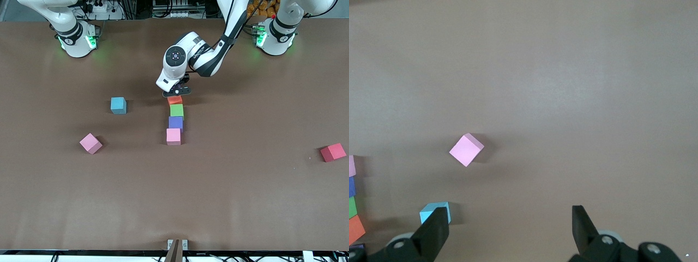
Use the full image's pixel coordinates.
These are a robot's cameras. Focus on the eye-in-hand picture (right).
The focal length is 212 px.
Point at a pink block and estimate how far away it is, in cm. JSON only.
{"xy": [466, 150], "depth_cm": 54.9}
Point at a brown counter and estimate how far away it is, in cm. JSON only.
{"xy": [567, 82], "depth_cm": 59.0}
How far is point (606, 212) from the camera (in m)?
0.629
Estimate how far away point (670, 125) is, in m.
0.600
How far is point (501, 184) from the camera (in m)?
0.621
